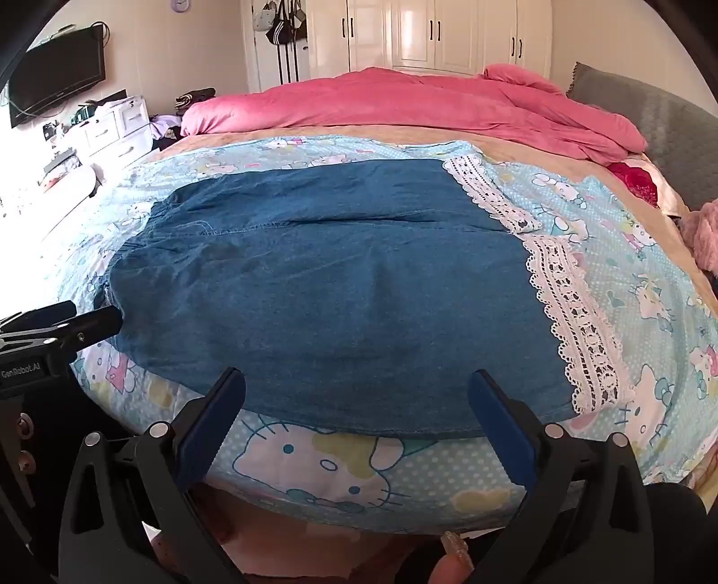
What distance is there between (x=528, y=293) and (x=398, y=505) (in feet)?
0.609

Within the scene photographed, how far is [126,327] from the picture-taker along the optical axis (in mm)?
172

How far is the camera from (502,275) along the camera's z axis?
0.210 m

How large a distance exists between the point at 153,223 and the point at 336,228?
0.842ft

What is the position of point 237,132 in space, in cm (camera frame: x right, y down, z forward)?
(-38.5, -52.9, 71.5)

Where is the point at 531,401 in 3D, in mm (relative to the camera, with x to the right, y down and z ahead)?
(106, 64, 133)

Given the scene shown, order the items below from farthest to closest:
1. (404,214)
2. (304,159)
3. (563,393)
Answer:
1. (304,159)
2. (404,214)
3. (563,393)

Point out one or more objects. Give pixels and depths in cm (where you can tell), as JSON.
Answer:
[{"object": "rumpled pink quilt", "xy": [404, 103], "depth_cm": 63.9}, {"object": "black wall television", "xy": [59, 74]}, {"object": "light-blue cartoon-cat bedsheet", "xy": [350, 476], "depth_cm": 13.5}]

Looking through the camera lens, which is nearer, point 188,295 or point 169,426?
point 169,426

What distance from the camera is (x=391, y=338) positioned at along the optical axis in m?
0.176

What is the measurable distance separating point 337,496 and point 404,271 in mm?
172

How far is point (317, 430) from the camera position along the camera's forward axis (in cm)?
14.7

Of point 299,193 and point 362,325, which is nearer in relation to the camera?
point 362,325

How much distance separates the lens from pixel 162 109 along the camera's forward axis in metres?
1.403

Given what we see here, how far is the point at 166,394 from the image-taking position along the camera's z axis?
161 millimetres

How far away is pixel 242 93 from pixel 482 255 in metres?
3.597

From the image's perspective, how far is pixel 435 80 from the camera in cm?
85.9

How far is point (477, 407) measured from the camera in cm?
9.5
